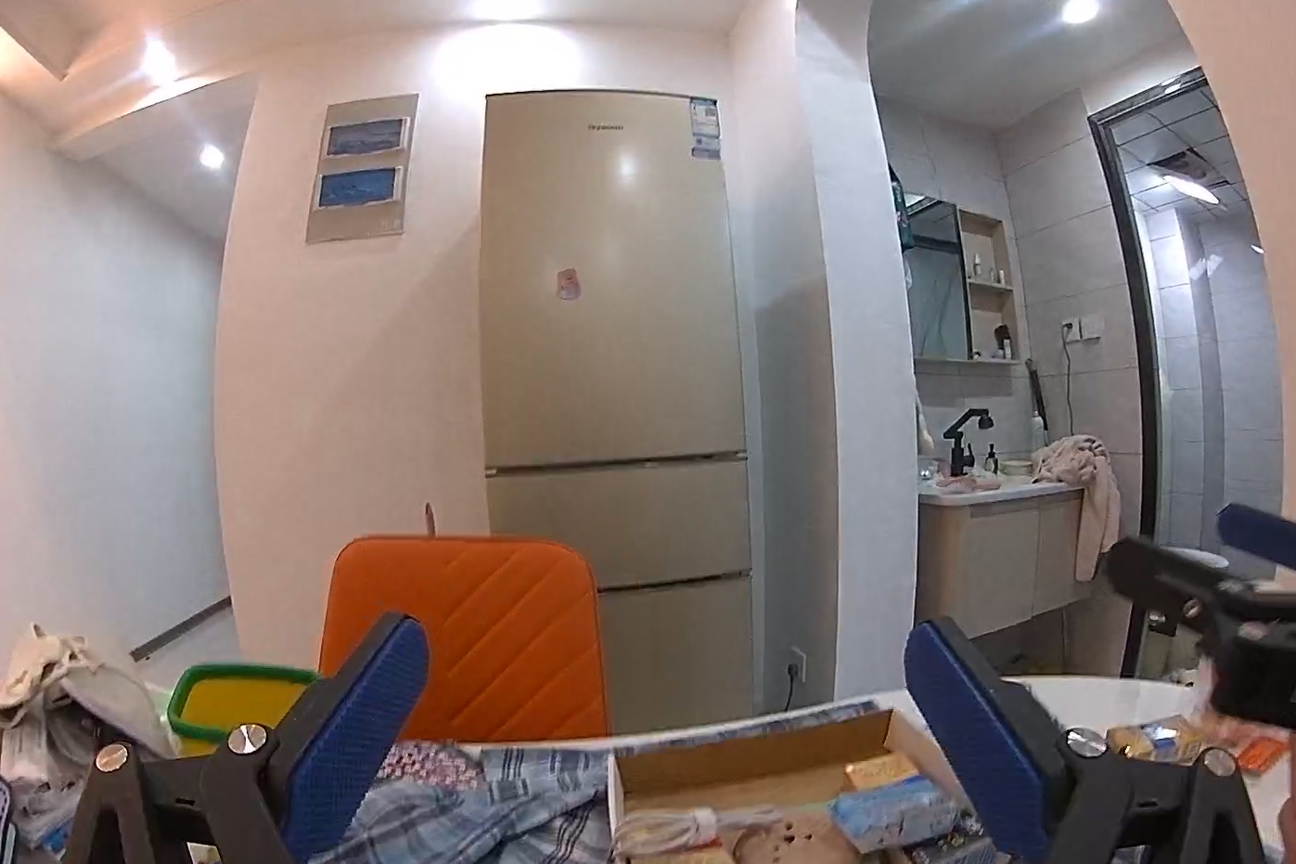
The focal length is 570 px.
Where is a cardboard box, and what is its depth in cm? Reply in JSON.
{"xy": [786, 768], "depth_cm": 40.3}
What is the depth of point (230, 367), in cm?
135.0
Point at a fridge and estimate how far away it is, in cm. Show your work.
Location: (610, 358)
Edge pixels: (483, 417), (742, 403)
Apparent size = sqrt((742 - 483)^2 + (417 - 403)^2) = 259 px
Physical size: about 51.4 cm
Distance from the camera = focal length * physical size / apparent size = 570 * 51.4 / 259 = 113.1 cm
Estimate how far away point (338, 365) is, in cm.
143.2
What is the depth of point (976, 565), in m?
1.377
